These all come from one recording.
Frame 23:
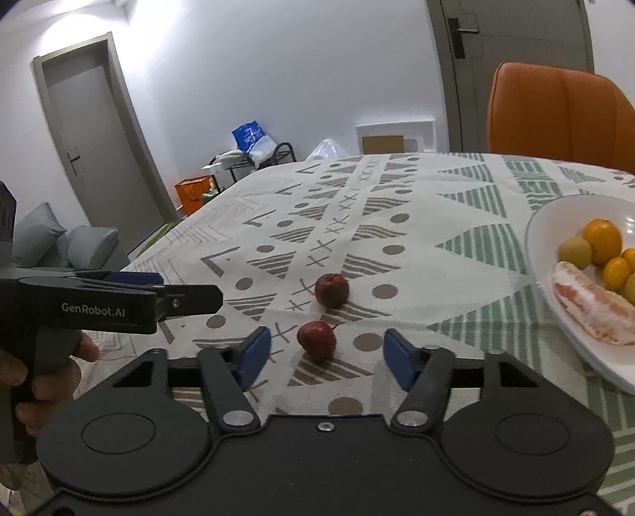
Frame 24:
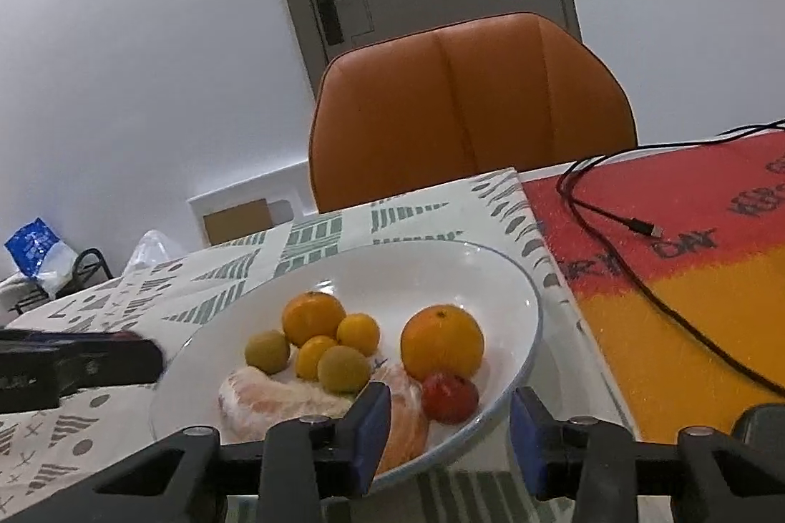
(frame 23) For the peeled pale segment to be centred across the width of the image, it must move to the left.
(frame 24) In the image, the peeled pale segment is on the left.
